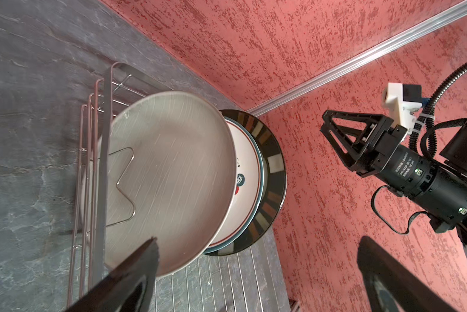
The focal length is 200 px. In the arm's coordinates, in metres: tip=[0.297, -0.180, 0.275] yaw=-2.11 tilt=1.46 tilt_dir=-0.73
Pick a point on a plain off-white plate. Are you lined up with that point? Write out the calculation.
Plain off-white plate: pixel (173, 179)
Where the gripper would land if lowered vertically: left of the image
Error right in the image ≈ 0.035 m
Error up in the image ≈ 0.119 m
Image right, in the arm's axes = (cos(yaw), sin(yaw)) = (cos(-2.11), sin(-2.11)) = (-0.513, -0.858)
Image up, in the arm's axes = (-sin(yaw), cos(yaw)) = (0.858, -0.513)
Move = error right · image right + error up · image up = 0.035 · (-0.513, -0.858) + 0.119 · (0.858, -0.513) = (0.084, -0.091) m
Goal = tip + move = (0.297, -0.180) + (0.084, -0.091) = (0.381, -0.271) m
Distance to move = √(0.084² + (-0.091)²) = 0.124 m
Lined up (within 0.02 m)? 0.124 ≥ 0.02, so no
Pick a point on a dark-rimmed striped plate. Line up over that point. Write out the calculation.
Dark-rimmed striped plate: pixel (271, 155)
Where the gripper would land if lowered vertically: left of the image
Error right in the image ≈ 0.130 m
Error up in the image ≈ 0.194 m
Image right, in the arm's axes = (cos(yaw), sin(yaw)) = (cos(-2.11), sin(-2.11)) = (-0.513, -0.858)
Image up, in the arm's axes = (-sin(yaw), cos(yaw)) = (0.858, -0.513)
Move = error right · image right + error up · image up = 0.130 · (-0.513, -0.858) + 0.194 · (0.858, -0.513) = (0.100, -0.211) m
Goal = tip + move = (0.297, -0.180) + (0.100, -0.211) = (0.397, -0.391) m
Distance to move = √(0.100² + (-0.211)²) = 0.233 m
Lined up to begin with (within 0.02 m)? 0.233 ≥ 0.02, so no
